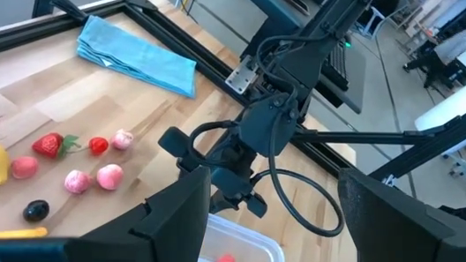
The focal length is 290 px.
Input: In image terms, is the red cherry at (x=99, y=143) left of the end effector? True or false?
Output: True
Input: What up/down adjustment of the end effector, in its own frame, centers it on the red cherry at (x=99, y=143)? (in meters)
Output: The gripper should go 0.100 m down.
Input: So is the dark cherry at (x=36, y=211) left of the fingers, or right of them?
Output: The answer is left.
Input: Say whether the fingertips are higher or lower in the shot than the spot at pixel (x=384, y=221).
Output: In the shot, the fingertips appear higher than the spot at pixel (x=384, y=221).
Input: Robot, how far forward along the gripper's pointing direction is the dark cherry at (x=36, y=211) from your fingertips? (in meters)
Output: Approx. 0.166 m.
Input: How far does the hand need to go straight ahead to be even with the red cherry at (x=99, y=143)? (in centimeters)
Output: About 27.5 cm.
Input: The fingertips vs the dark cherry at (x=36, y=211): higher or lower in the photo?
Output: In the photo, the fingertips appear higher than the dark cherry at (x=36, y=211).
